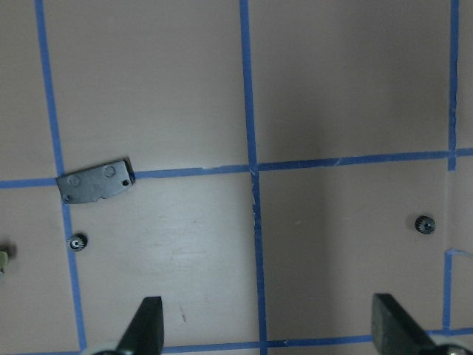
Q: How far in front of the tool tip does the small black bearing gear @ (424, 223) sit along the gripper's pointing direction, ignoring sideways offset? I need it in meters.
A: 0.219 m
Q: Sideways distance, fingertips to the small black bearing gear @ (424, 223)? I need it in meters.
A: 0.195 m to the right
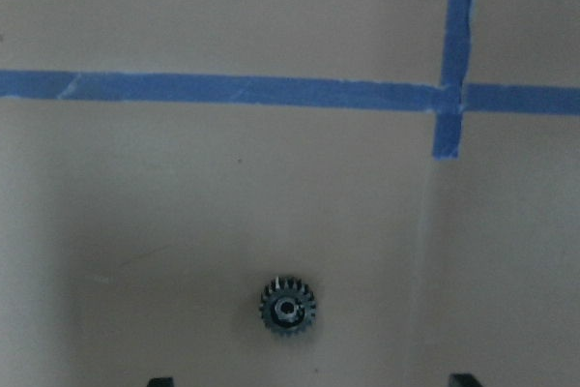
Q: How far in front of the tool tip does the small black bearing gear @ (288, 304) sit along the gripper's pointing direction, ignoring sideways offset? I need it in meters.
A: 0.013 m
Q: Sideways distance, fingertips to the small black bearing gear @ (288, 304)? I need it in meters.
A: 0.007 m to the left
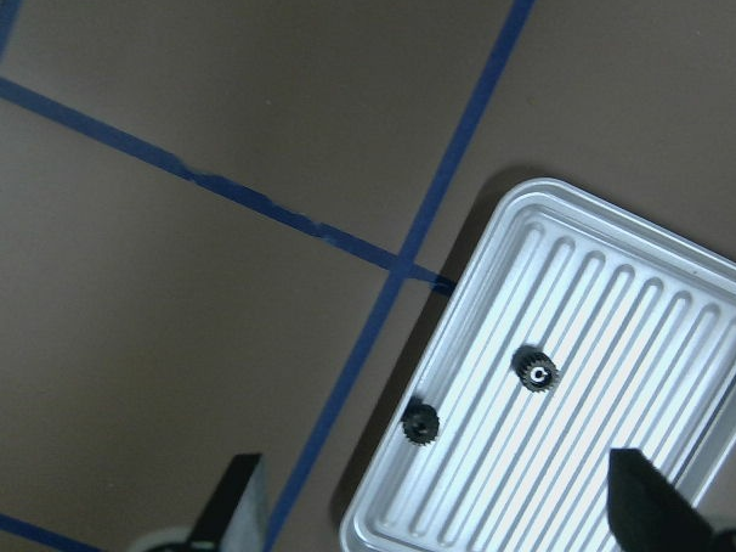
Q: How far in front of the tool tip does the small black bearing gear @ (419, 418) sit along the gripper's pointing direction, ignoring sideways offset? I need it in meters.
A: 0.162 m
